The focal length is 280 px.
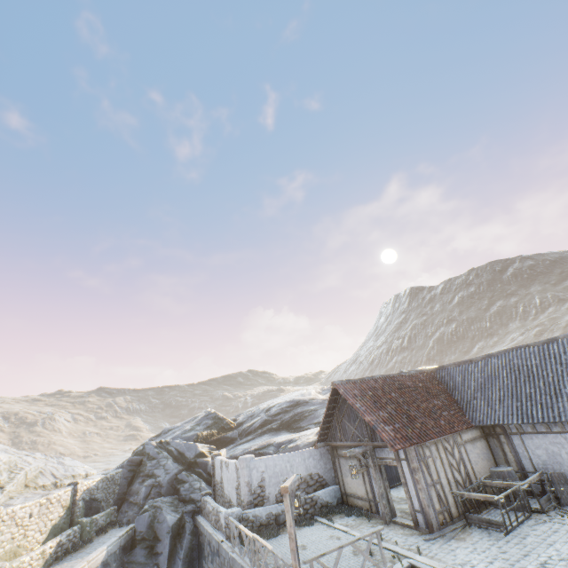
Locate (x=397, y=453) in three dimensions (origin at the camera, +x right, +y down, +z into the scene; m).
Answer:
(4.84, 7.23, 12.14)

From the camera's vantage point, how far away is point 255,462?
15.1m

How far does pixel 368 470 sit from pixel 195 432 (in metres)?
19.5

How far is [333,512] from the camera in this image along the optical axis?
1457 cm

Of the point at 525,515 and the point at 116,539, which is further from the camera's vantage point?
the point at 116,539

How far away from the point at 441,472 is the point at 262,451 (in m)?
14.7

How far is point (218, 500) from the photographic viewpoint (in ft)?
59.4

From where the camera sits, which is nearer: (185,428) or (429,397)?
(429,397)

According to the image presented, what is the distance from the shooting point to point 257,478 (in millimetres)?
14805

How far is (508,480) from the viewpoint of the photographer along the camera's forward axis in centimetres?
1154

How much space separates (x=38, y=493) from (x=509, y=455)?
1152 inches

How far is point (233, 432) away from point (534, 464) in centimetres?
2391

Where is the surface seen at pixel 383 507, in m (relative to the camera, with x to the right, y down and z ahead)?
(4.33, 9.67, 12.30)

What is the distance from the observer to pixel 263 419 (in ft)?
96.9

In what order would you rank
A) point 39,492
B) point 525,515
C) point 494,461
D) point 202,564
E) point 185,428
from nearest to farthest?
1. point 525,515
2. point 494,461
3. point 202,564
4. point 39,492
5. point 185,428

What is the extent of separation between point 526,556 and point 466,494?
2.53 meters

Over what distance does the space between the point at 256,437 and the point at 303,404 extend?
6207mm

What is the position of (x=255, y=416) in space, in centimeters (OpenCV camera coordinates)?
(-326, 1499, 3209)

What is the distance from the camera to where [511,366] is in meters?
14.0

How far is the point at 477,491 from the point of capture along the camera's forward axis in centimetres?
1175

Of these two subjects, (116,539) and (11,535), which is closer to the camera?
(11,535)

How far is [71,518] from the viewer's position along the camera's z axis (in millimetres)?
17250

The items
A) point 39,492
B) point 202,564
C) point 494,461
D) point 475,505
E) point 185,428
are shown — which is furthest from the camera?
point 185,428
